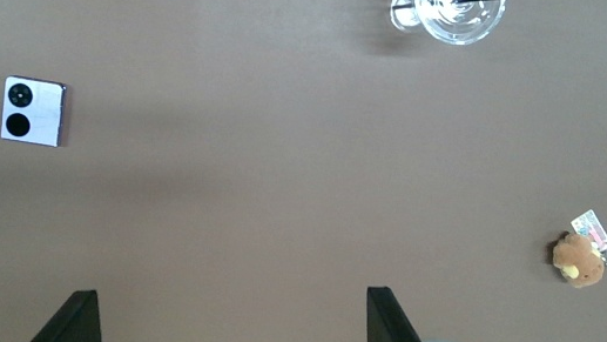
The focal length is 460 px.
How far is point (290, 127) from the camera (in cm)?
63.5
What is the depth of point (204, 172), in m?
0.640
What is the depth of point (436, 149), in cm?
64.9
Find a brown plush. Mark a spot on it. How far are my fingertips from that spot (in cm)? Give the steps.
Where the fingertips would meet: pixel (233, 295), depth ≈ 16.4 cm
Brown plush: pixel (580, 262), depth ≈ 65.5 cm
Ahead = object depth - fingertip depth = 65.5 - 16.4 = 49.1 cm
Right of the fingertips ≈ 47.2 cm
Down from the fingertips ≈ 13.3 cm
Total distance = sqrt(ahead^2 + right^2 + down^2) = sqrt(49.1^2 + 47.2^2 + 13.3^2) = 69.4 cm
